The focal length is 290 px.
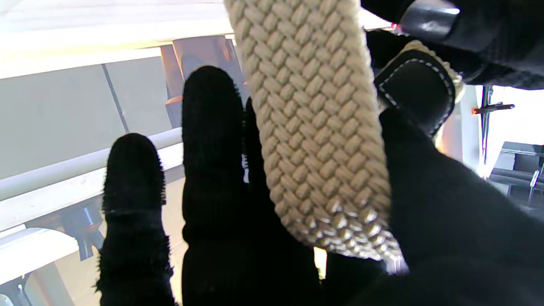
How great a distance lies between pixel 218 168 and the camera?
0.281ft

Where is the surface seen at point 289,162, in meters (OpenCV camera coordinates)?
(0.005, 0.002, 0.076)

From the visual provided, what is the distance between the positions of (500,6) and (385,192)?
0.070 m

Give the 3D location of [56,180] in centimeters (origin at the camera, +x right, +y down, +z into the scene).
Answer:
(-21.5, 2.7, 28.8)

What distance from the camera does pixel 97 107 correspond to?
30.8 centimetres

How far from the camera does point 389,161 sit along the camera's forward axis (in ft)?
0.240

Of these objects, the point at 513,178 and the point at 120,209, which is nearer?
the point at 120,209

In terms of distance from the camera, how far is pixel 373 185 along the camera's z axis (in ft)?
0.233

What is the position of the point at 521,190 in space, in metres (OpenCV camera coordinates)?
(2.742, 0.412, 3.144)

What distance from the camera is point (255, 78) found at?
7.6 cm

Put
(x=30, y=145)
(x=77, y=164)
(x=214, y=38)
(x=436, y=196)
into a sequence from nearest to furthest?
(x=436, y=196)
(x=30, y=145)
(x=77, y=164)
(x=214, y=38)

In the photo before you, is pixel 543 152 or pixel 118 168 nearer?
pixel 118 168

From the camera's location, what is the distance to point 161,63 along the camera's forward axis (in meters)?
0.346

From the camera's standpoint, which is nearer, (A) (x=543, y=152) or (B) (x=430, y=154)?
(B) (x=430, y=154)

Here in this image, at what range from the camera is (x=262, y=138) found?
7.8 centimetres

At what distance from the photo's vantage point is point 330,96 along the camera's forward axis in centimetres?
7.3

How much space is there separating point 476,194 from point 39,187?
13.70 inches

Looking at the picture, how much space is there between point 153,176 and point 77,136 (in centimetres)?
25.8

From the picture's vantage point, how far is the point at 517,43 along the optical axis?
0.090 metres

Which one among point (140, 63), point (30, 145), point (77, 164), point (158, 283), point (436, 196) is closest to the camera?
point (436, 196)

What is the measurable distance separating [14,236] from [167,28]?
0.881 feet

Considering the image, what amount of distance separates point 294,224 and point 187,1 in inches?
14.62

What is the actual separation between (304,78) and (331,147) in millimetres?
19
